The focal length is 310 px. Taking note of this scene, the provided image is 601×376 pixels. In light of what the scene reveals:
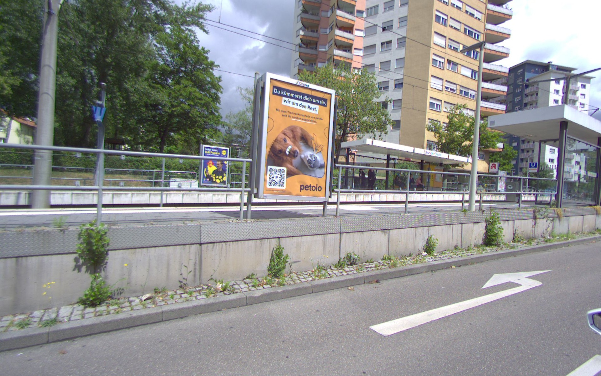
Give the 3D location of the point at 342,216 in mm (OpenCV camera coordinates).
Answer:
(712, 441, 5484)

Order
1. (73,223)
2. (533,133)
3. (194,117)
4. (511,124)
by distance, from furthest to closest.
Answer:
(194,117), (533,133), (511,124), (73,223)

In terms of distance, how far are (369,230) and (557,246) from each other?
249 inches

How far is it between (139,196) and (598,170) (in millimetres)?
17714

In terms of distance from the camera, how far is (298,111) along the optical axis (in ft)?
16.5

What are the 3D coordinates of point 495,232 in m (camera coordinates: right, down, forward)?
(4.87, 1.03, 7.79)

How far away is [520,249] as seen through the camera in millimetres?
7659

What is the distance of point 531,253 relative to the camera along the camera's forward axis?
7348 mm

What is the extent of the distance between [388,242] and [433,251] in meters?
1.20

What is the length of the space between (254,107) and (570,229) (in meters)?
11.9

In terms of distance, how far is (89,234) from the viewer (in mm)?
3511

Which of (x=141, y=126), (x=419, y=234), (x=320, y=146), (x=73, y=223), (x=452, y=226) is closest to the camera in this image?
(x=73, y=223)

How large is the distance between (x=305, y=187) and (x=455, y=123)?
36.2 m

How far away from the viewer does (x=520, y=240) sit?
27.7 feet

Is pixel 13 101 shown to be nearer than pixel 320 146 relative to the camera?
No

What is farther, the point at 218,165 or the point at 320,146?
the point at 218,165

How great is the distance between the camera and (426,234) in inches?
264

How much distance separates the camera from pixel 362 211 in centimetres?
633

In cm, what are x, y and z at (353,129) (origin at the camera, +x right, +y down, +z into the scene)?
(632, -720, 3810)

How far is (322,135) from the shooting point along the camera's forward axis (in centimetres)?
526

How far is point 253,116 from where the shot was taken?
15.5ft

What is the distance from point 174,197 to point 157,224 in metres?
8.99

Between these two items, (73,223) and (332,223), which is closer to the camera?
(73,223)
